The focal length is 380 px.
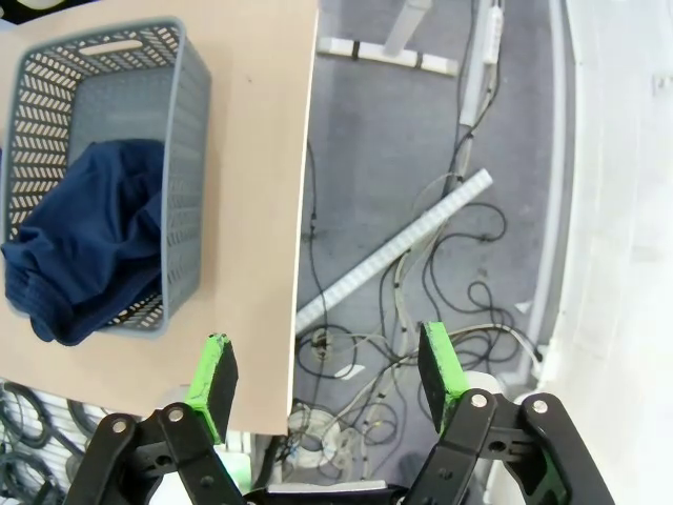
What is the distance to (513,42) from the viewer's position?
1.25m

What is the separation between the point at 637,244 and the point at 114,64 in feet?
4.38

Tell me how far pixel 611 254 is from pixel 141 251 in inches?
52.18

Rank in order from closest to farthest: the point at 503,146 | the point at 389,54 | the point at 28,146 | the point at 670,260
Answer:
the point at 28,146, the point at 670,260, the point at 389,54, the point at 503,146

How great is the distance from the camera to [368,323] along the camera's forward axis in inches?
56.03

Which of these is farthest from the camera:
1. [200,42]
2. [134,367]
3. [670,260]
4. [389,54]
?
[389,54]

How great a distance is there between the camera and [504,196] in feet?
4.46

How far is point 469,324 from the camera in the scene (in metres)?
1.43

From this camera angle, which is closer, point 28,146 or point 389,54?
point 28,146

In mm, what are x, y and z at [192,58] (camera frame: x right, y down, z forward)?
(-143, -201, 327)

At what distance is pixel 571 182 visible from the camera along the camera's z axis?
4.261 ft

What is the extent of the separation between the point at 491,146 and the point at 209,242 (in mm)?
1216

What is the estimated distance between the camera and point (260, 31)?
1.319ft

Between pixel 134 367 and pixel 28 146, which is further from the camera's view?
pixel 134 367

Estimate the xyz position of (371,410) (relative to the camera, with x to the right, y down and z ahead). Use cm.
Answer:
(14.1, 60.5, 148.3)

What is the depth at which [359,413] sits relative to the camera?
148.3 centimetres

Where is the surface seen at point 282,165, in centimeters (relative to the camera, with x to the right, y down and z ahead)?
(-6.3, -11.0, 43.1)

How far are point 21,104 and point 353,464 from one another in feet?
5.50

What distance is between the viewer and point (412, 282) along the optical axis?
55.23 inches

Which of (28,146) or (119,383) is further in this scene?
(119,383)

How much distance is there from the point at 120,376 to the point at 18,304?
22.4 cm

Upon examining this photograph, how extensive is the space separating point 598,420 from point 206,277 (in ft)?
4.27

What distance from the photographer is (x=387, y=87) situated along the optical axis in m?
1.27
